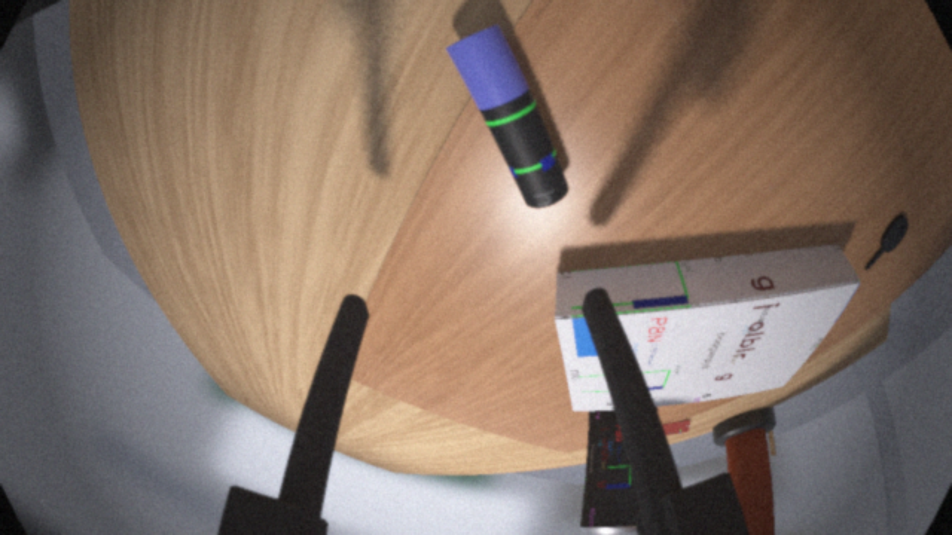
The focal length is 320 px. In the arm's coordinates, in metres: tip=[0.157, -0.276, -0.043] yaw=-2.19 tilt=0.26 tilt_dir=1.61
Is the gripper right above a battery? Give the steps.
Battery: pixel (510, 115)
Where the gripper would land: (491, 236)
Error right in the picture: about 0.008 m
Error up in the picture: about 0.066 m
Picture right, in the arm's axes = (cos(yaw), sin(yaw)) = (cos(-2.19), sin(-2.19)) = (-0.580, -0.814)
Picture up, in the arm's axes = (-sin(yaw), cos(yaw)) = (0.814, -0.580)
Move = error right * picture right + error up * picture up = 0.008 * (-0.580, -0.814) + 0.066 * (0.814, -0.580) = (0.049, -0.045) m
Target = tip + move = (0.157, -0.276) + (0.049, -0.045) = (0.206, -0.321) m
Distance to move = sqrt(0.049^2 + (-0.045)^2) = 0.067 m
Lined up (within 0.02 m)? 0.067 >= 0.02, so no
